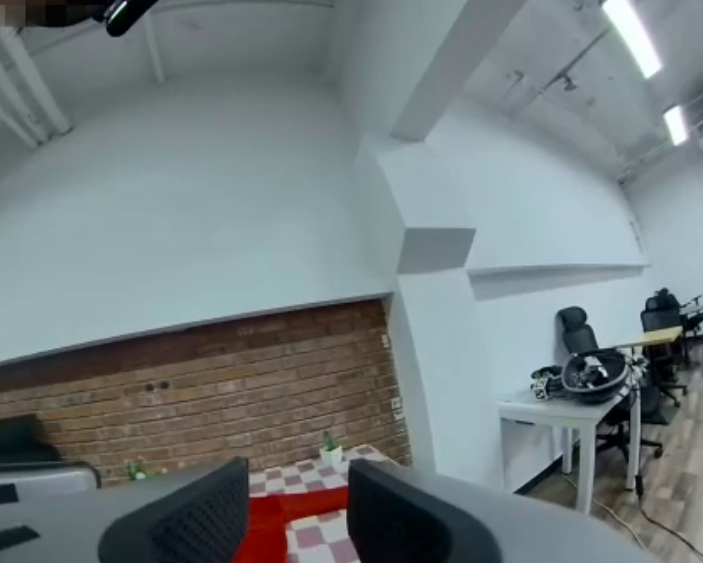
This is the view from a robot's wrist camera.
<question>Estimate the distance from the camera to the surface at (161, 305). Use millimetres. Digits only.</question>
<answer>808</answer>
<question>What is the direct line distance between the surface at (161, 305) and the surface at (256, 459) (millimetres)? Digits only.</question>
<answer>754</answer>
<question>Is the surface at (452, 443) nearer than 700 millimeters to the camera or not? Answer yes or no.</question>
<answer>No.</answer>
<question>distance from the surface at (306, 328) to the surface at (492, 208) (millimetres)? Digits only.</question>
<answer>1418</answer>
<question>Depth to the surface at (257, 264), please. Use millimetres. Digits only.</question>
<answer>998</answer>
<question>Straight-line distance, the surface at (452, 443) to the surface at (355, 103) (millimetres)? Digits only.</question>
<answer>1796</answer>
<question>delta depth the surface at (492, 208) vs the surface at (306, 328) (millimetres)? Digits only.</question>
<answer>522</answer>
<question>is the camera less than 500 millimeters away from the surface at (256, 459)
Answer yes or no.</question>
<answer>No.</answer>
